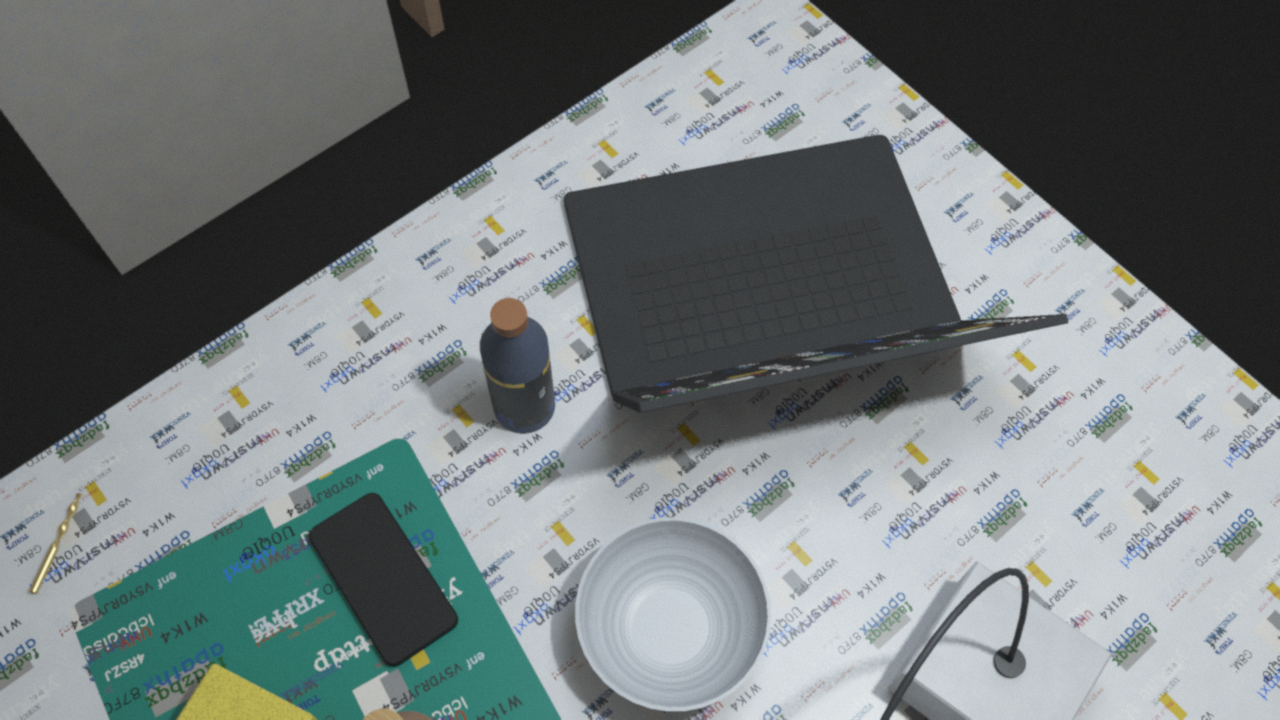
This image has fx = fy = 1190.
What is the direct line distance between the bottle at 517,368 and the bowl at 673,614?
Options: 15.7 inches | 24.8 inches | 6.3 inches | 10.0 inches
10.0 inches

Quick one: the laptop at 764,274 or the bottle at 517,368, which is farther out from the camera?
Options: the bottle | the laptop
the laptop

How far away from the viewer does pixel 658,364 sit?
Options: 44.8 inches | 22.3 inches
44.8 inches

Between pixel 934,356 and pixel 697,704, which is further from where the shot was taken?
Options: pixel 697,704 | pixel 934,356
pixel 934,356

How far from the camera would you say the bowl at 673,614 is?
Options: 66.2 inches | 25.2 inches | 40.9 inches | 107.4 inches
40.9 inches

Between pixel 1101,158 and the laptop at 764,274, what's the distance?
Options: 56.2 inches | 80.1 inches
56.2 inches

What's the distance to pixel 994,167 from the camera position?
Options: 95.0 inches | 49.6 inches
49.6 inches

Does pixel 876,215 appear closer to the camera than pixel 1101,158 in this picture?
Options: Yes | No
Yes

